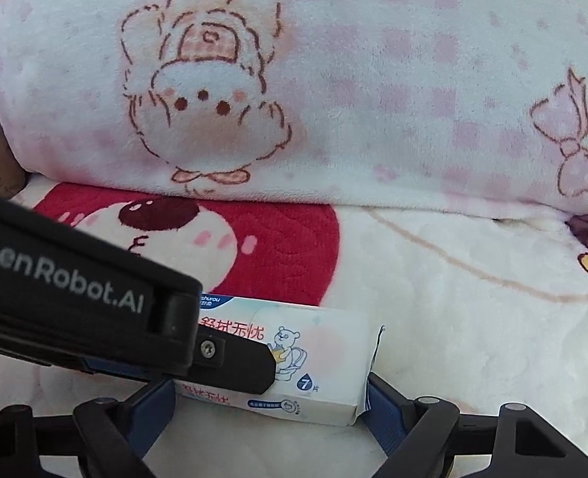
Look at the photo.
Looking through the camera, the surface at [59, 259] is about 59 mm away.
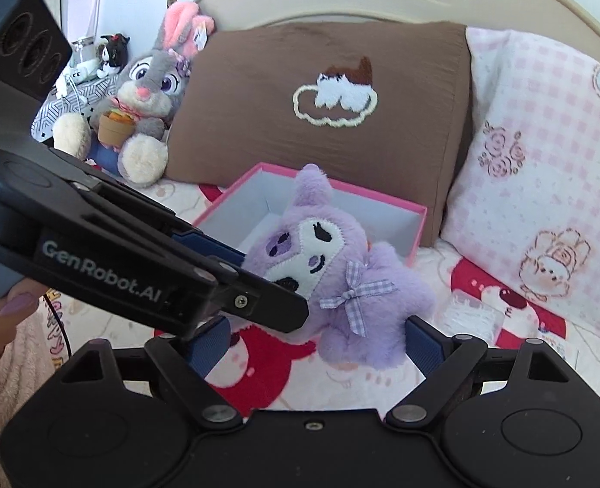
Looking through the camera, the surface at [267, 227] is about 587 mm away.
